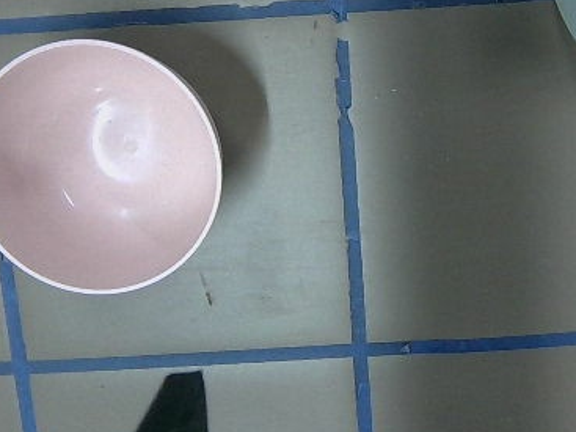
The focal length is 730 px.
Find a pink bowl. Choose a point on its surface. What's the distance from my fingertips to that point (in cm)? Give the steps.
Where the fingertips would meet: pixel (423, 388), depth ≈ 16.0 cm
Pink bowl: pixel (91, 164), depth ≈ 47.4 cm
Forward = object depth - fingertip depth = 47.4 - 16.0 = 31.4 cm
Right of the fingertips ≈ -19.1 cm
Down from the fingertips ≈ -3.3 cm
Straight-line distance = √(forward² + right² + down²) = √(31.4² + (-19.1)² + (-3.3)²) = 36.9 cm
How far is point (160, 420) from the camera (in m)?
0.125
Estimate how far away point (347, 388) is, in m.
0.513
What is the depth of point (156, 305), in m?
0.504
